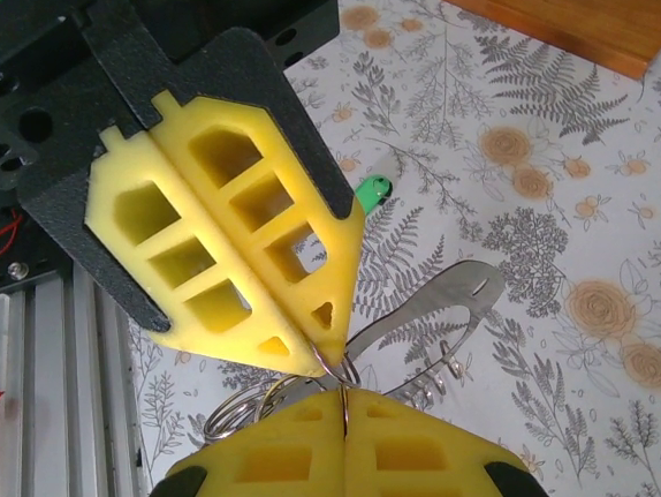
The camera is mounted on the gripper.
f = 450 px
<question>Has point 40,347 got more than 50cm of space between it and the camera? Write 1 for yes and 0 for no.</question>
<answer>0</answer>
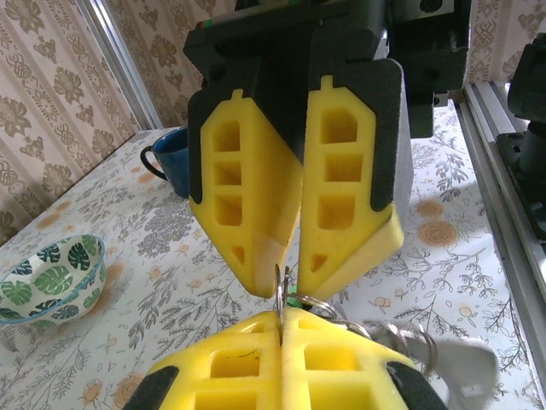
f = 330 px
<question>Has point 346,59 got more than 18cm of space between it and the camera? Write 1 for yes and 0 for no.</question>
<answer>0</answer>
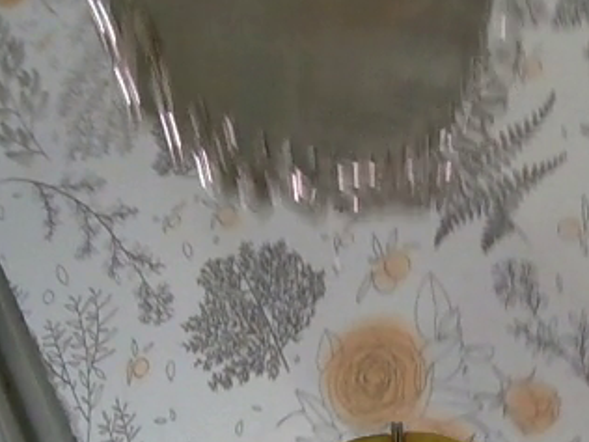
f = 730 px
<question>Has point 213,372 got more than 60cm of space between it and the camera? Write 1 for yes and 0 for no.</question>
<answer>0</answer>
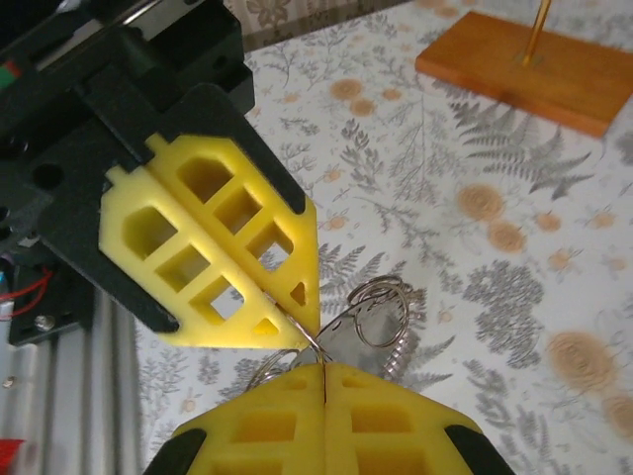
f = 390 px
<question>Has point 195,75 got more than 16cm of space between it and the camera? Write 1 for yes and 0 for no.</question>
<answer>0</answer>
